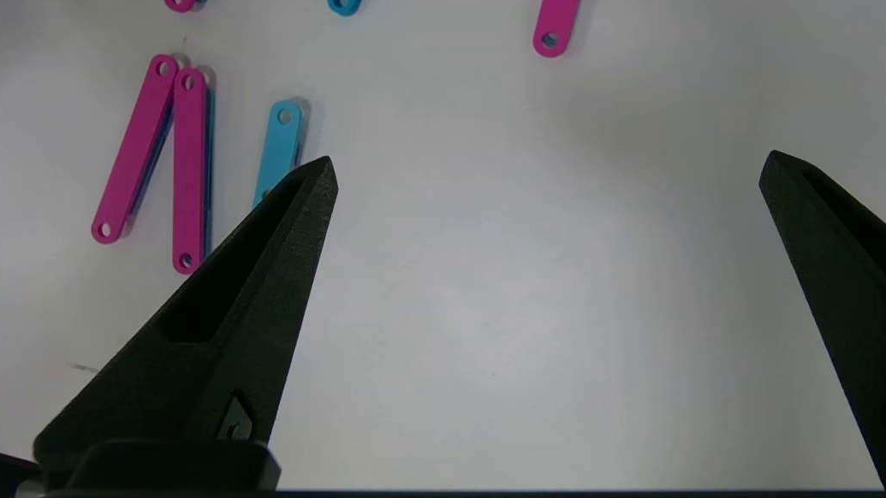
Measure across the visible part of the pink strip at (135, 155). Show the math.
True size ≈ 13.0 cm
Opposite edges: (104, 243), (171, 57)
Apparent size = √((171 - 104)² + (243 - 57)²) = 198 px
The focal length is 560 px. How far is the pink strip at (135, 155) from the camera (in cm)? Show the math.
Distance = focal length × true size / apparent size = 560 × 13.0 / 198 = 36.8 cm
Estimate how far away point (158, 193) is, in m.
0.362
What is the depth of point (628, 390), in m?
0.312
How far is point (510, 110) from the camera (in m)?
0.323
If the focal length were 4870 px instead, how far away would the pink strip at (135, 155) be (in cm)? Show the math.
Distance = focal length × true size / apparent size = 4870 × 13.0 / 198 = 319.7 cm
